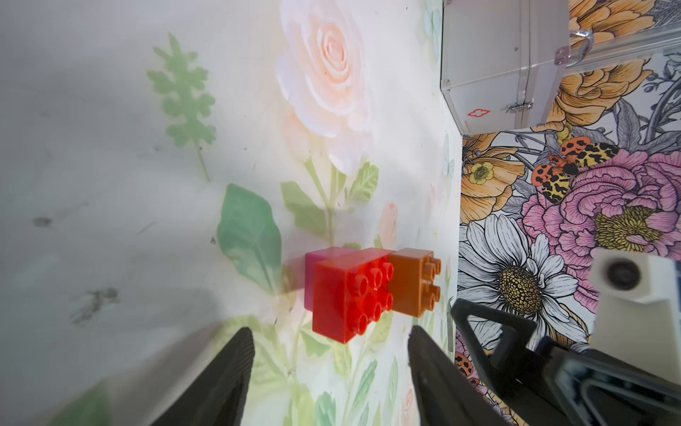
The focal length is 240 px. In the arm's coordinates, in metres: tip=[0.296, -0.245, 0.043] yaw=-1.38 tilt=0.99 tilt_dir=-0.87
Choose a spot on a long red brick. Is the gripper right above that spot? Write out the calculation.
Long red brick: at (349, 295)
Spot straight below the gripper: (268, 311)
Error right in the picture ≈ 0.016 m
Error up in the picture ≈ 0.012 m
Picture right, in the arm's axes = (cos(yaw), sin(yaw)) = (cos(-1.38), sin(-1.38)) = (0.190, -0.982)
Picture up, in the arm's axes = (-sin(yaw), cos(yaw)) = (0.982, 0.190)
Move = error right × picture right + error up × picture up = 0.016 × (0.190, -0.982) + 0.012 × (0.982, 0.190) = (0.015, -0.013) m
Target = tip + move = (0.296, -0.245) + (0.015, -0.013) = (0.311, -0.258) m
Length of the move = √(0.015² + (-0.013)²) = 0.01985 m
Lined up (within 0.02 m)? 0.01985 < 0.02, so yes
